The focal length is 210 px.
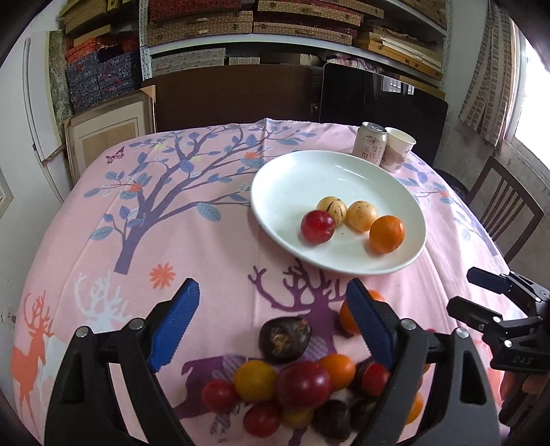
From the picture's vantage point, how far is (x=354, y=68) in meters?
0.782

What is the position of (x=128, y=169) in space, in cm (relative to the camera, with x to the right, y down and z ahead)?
(-30.2, -11.8, 36.1)

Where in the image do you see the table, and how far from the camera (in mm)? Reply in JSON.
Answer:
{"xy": [213, 260], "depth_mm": 229}

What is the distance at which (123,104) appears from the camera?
75.4 centimetres

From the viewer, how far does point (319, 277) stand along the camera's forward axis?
8.78 inches

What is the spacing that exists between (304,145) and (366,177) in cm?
16.2

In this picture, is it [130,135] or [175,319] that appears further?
[130,135]

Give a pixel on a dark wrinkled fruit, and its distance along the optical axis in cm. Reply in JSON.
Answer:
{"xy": [285, 338], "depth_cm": 15.6}

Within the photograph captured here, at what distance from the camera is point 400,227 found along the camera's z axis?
21.4 cm

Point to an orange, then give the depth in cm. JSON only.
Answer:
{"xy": [387, 234], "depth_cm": 21.6}

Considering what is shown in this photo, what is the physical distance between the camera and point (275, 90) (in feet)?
3.009

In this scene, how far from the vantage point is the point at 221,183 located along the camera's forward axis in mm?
335

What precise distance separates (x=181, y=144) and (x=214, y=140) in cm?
7.7

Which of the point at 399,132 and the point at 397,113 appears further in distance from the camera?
the point at 397,113

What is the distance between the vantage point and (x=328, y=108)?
0.942m

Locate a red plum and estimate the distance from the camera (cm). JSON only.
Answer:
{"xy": [317, 227], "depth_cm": 22.6}

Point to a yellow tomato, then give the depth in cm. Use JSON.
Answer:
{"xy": [255, 380], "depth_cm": 12.3}

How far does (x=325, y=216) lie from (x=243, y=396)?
0.636 feet

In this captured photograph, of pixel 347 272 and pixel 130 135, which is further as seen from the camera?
pixel 130 135

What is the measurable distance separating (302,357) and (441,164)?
5.653ft

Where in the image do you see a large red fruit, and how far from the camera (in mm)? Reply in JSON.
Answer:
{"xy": [303, 384], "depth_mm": 106}

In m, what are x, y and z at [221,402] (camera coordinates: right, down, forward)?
(-0.038, 0.134, 0.116)

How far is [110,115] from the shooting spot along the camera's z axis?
2.488 feet
